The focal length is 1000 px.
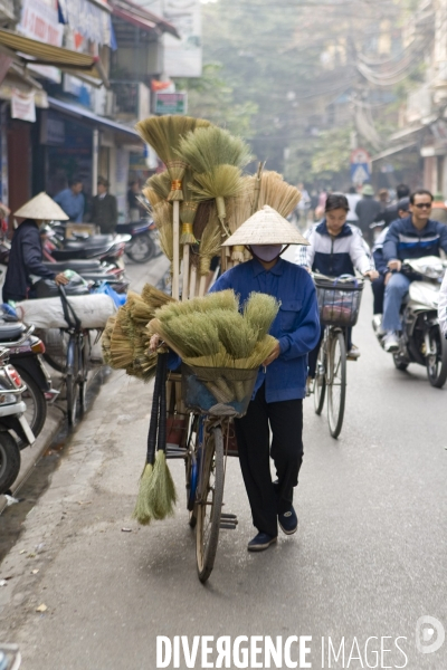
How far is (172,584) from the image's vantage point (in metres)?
4.43

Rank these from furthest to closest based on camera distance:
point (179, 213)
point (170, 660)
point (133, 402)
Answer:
point (133, 402), point (179, 213), point (170, 660)

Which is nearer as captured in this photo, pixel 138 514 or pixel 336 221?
pixel 138 514

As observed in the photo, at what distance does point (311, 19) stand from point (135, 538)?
191 ft

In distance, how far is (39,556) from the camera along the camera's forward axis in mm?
4910

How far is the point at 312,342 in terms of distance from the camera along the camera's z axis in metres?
4.66

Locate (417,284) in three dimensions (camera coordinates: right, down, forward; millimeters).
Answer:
(1835, -481, 9422)

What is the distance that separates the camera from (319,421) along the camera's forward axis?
7.88m

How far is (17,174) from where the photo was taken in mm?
19750

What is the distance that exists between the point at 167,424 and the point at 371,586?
134 centimetres

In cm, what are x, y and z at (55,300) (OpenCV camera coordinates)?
(-132, -27, 780)

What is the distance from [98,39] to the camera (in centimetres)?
1501

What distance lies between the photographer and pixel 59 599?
4.29 m

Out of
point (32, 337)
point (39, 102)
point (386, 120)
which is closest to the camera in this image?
point (32, 337)

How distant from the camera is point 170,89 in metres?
30.3

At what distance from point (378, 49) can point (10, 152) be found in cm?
4069

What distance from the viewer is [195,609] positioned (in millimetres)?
4129

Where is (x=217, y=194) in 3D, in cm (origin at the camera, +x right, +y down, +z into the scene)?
(-3, -75, 536)

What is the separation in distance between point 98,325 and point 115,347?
3.09 metres

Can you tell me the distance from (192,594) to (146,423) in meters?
3.72

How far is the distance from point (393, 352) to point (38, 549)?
5.26 metres

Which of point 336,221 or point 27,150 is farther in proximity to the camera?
point 27,150

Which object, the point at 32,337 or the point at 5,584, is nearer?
the point at 5,584
